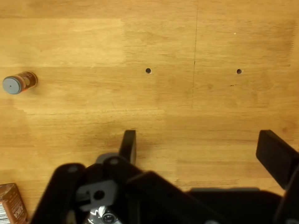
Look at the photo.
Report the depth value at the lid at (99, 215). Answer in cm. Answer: Roughly 40 cm
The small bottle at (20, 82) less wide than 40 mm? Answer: Yes
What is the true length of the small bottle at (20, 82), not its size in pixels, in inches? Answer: Roughly 2 in
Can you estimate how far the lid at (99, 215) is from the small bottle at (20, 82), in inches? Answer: Roughly 10 in
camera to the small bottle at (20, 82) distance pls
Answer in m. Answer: Roughly 0.35 m
